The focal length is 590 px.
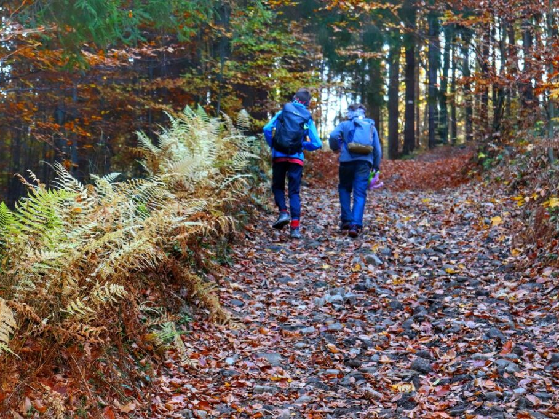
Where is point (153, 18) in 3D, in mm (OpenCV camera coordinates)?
(-2107, -3202, 9918)

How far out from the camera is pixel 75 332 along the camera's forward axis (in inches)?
166

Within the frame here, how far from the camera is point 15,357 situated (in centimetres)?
396

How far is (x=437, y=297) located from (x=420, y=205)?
5.64 meters

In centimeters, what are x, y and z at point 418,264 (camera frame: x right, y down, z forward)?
(203, 80, 867)

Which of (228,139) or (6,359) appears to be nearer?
(6,359)

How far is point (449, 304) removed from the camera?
274 inches

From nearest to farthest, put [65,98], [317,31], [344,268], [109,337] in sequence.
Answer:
1. [109,337]
2. [344,268]
3. [65,98]
4. [317,31]

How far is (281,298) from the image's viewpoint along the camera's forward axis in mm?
7496

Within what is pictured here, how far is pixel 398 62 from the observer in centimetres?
2722

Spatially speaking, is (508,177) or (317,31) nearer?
(508,177)

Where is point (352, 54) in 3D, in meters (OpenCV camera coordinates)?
(2.81, -5.93, 22.80)

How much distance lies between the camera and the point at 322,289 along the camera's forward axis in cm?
775

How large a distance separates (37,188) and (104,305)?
1.08m

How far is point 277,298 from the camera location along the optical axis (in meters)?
7.46

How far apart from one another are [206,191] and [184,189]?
30 centimetres

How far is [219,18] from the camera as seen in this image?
1295 centimetres

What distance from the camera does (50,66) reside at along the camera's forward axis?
39.1 feet

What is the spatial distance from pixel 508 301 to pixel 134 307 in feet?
14.1

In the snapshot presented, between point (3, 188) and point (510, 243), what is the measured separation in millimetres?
17113

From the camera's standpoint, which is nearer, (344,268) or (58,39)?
(344,268)

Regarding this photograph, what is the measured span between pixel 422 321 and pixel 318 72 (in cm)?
1499

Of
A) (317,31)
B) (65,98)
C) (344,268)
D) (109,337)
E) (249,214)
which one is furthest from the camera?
(317,31)
